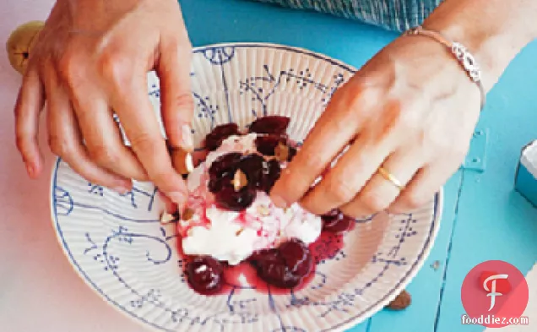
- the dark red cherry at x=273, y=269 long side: 0.032 metres
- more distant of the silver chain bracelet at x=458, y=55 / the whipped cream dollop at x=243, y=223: the whipped cream dollop
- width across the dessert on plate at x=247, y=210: 0.100 metres
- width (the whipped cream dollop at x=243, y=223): 0.085 metres
